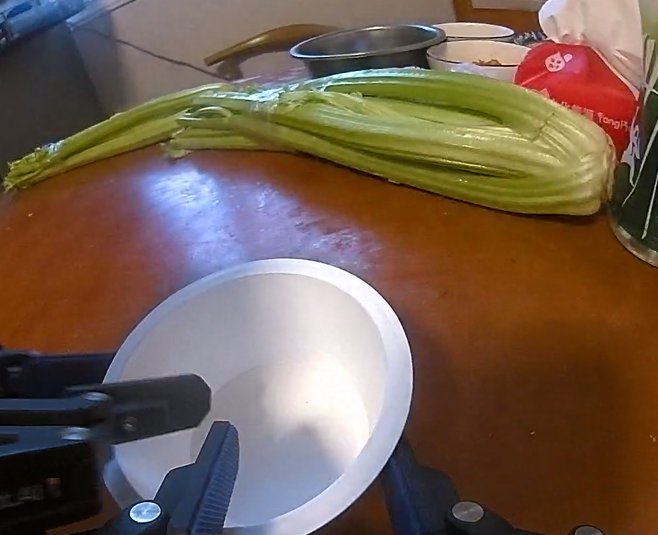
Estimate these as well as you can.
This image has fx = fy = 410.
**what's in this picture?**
A brown tabletop with a large bunch of celery lying across it, a pale metal bowl near black gripper parts, and some bowls and a red tissue pack at the back.

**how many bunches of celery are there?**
just one

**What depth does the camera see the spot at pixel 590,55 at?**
22.7 cm.

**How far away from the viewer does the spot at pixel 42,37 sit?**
89.9 cm.

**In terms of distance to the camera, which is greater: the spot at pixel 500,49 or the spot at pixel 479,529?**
The spot at pixel 500,49.

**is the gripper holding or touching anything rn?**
It looks like the black gripper parts are holding the rim of a pale, silvery-white bowl.

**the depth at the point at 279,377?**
16.2 cm.

